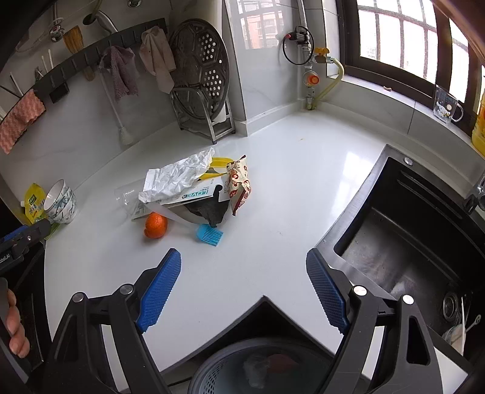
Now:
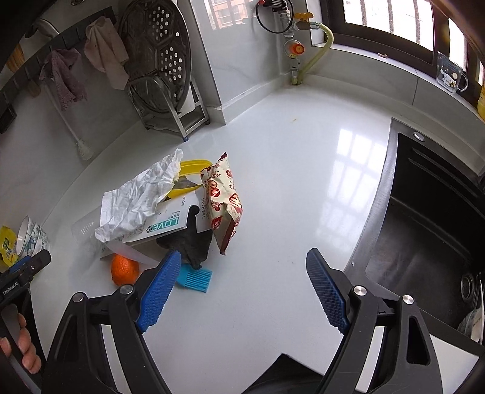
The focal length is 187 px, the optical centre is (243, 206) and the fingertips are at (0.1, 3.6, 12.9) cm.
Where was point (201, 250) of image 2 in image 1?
[218, 216]
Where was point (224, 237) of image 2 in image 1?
[236, 202]
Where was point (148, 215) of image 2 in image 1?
[185, 186]
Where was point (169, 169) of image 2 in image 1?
[205, 160]
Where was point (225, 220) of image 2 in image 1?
[239, 191]
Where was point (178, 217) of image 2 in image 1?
[208, 190]
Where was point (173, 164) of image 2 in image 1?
[208, 157]
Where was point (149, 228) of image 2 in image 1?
[184, 196]
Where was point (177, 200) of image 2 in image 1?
[207, 180]
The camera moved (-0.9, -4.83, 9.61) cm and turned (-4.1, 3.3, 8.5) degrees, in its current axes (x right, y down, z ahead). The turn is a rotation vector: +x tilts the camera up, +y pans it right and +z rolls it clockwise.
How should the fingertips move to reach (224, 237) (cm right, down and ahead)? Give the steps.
Match in image 1: (236, 202)
Lens distortion: small
With the camera's turn undone = (236, 202) rotated by (4.1, -3.3, -8.5) degrees = (224, 190)
Parallax in y = 190 - 237 = -47 px
Pixels from centre = 190 - 206 = -16 px
Depth = (focal length × move down - pixels from centre × move ahead) / parallax = (187 × (-4.83) - (-16) × 9.61) / (-47) = (-903.21 - (-153.76)) / (-47) = -749.45 / (-47) = 15.9 cm
Right of the camera = (x - centre x) × depth / focal length = (224 - 243) × 15.9 / 187 = -1.6 cm
Down from the camera = (y - centre y) × depth / focal length = (237 - 206) × 15.9 / 187 = 2.6 cm
From the fingertips = (right, down, depth) - fingertips = (-1.6, 2.6, 15.9) - (0.1, 3.6, 12.9) = (-1.7, -1.0, 3.0) cm
Is that point where the fingertips would close? no
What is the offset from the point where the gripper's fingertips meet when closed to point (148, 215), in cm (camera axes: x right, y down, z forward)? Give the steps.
Match in image 1: (185, 186)
Lens distortion: small
With the camera's turn undone = (185, 186) rotated by (4.1, -3.3, -8.5) degrees = (169, 182)
Parallax in y = 182 - 215 = -33 px
Pixels from centre = 182 - 206 = -24 px
Depth = (focal length × move down - pixels from centre × move ahead) / parallax = (187 × (-4.83) - (-24) × 9.61) / (-33) = (-903.21 - (-230.64)) / (-33) = -672.57 / (-33) = 20.4 cm
Right of the camera ≈ -11.5 cm
Down from the camera ≈ 1.1 cm
From the fingertips = (right, down, depth) - fingertips = (-11.5, 1.1, 20.4) - (0.1, 3.6, 12.9) = (-11.6, -2.5, 7.5) cm
Is that point where the fingertips would close? no
